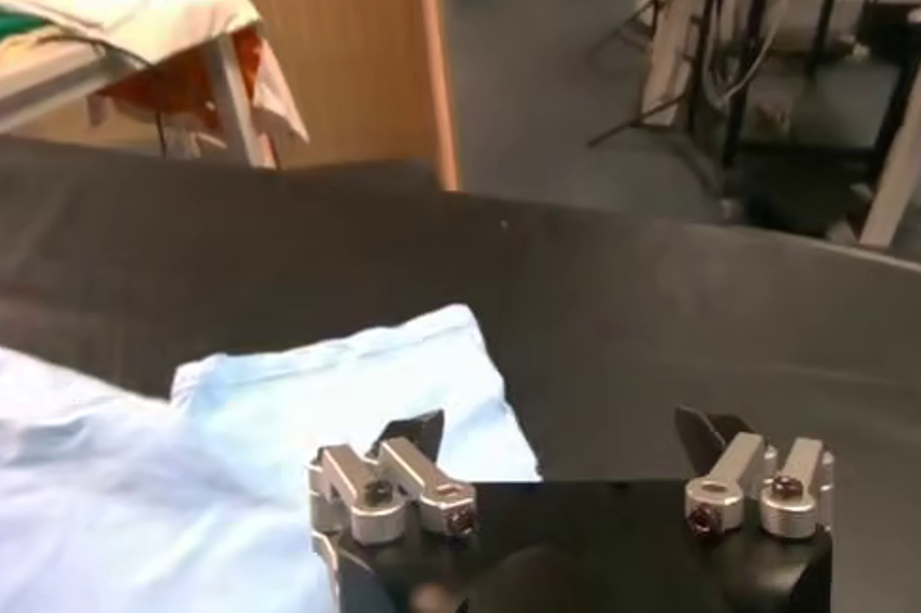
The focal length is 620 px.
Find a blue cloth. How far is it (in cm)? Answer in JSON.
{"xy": [291, 402], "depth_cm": 32.3}
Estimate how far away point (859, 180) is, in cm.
209.1
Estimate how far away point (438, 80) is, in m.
1.549
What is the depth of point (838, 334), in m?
0.363
